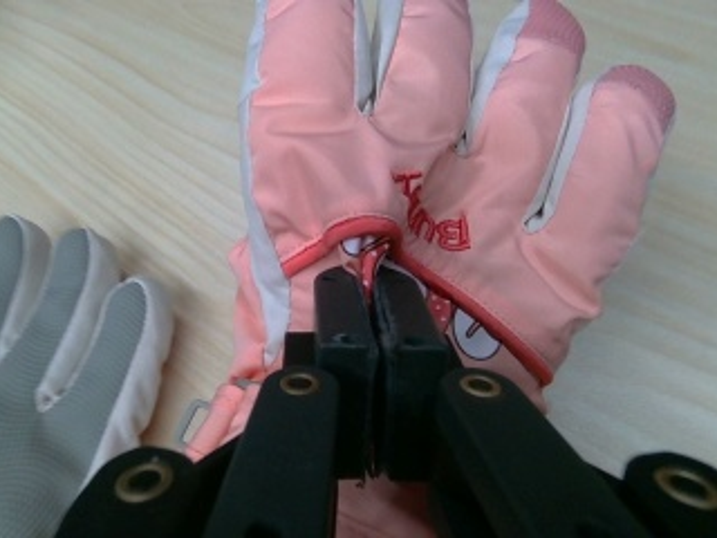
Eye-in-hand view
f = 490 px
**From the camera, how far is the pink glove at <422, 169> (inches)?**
I'd estimate 4.3 inches.

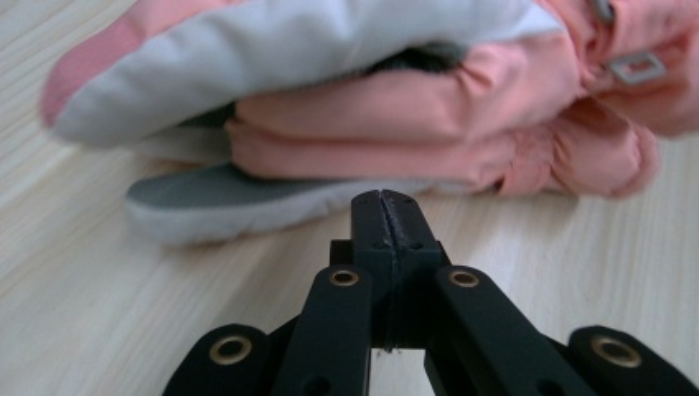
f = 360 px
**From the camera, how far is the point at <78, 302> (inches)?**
I'd estimate 4.7 inches.

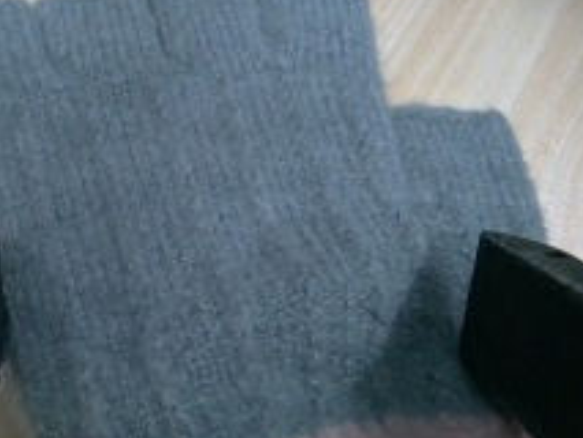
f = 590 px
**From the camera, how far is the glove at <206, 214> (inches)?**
I'd estimate 3.8 inches.

